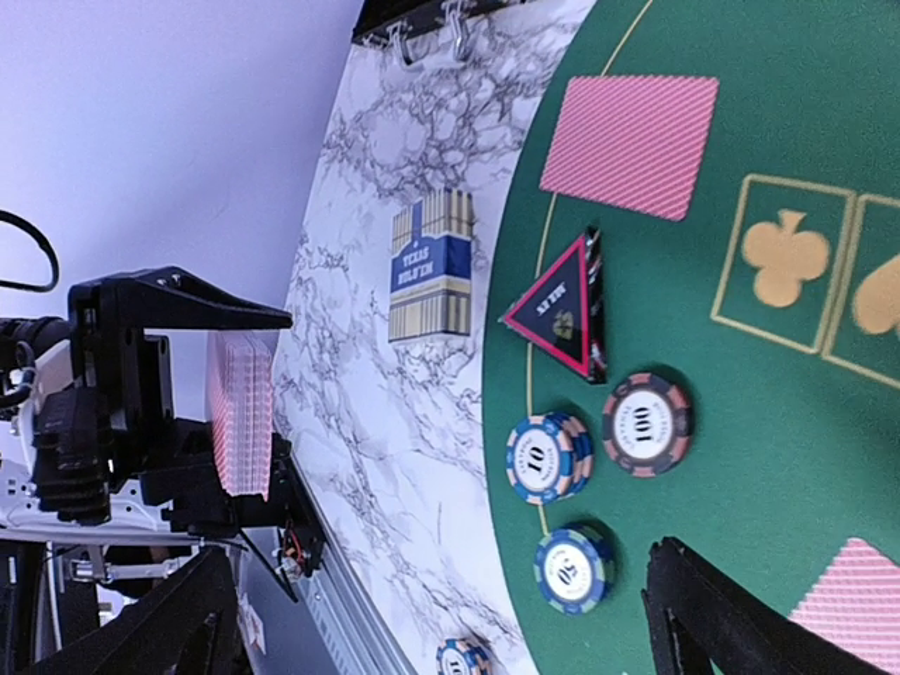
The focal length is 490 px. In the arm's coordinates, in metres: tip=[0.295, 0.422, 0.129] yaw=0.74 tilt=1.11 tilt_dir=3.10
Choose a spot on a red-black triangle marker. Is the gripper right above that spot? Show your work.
Red-black triangle marker: pixel (557, 315)
Spot straight below the gripper: (688, 509)
Gap right in the image ≈ -0.052 m
Gap up in the image ≈ 0.084 m
Image right, in the arm's axes = (cos(yaw), sin(yaw)) = (cos(0.74), sin(0.74)) = (0.738, 0.674)
Image up, in the arm's axes = (-sin(yaw), cos(yaw)) = (-0.674, 0.738)
Move = gap right × image right + gap up × image up = -0.052 × (0.738, 0.674) + 0.084 × (-0.674, 0.738) = (-0.095, 0.027) m
Goal = tip + move = (0.295, 0.422) + (-0.095, 0.027) = (0.200, 0.449) m
Length of the move = √((-0.095)² + 0.027²) = 0.099 m
Lined up (within 0.02 m)? 0.099 ≥ 0.02, so no
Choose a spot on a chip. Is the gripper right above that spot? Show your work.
Chip: pixel (648, 415)
Spot straight below the gripper: (688, 509)
Gap right in the image ≈ -0.012 m
Gap up in the image ≈ 0.037 m
Image right, in the arm's axes = (cos(yaw), sin(yaw)) = (cos(0.74), sin(0.74)) = (0.738, 0.674)
Image up, in the arm's axes = (-sin(yaw), cos(yaw)) = (-0.674, 0.738)
Move = gap right × image right + gap up × image up = -0.012 × (0.738, 0.674) + 0.037 × (-0.674, 0.738) = (-0.034, 0.019) m
Goal = tip + move = (0.295, 0.422) + (-0.034, 0.019) = (0.261, 0.441) m
Length of the move = √((-0.034)² + 0.019²) = 0.039 m
Lined up (within 0.02 m)? 0.039 ≥ 0.02, so no
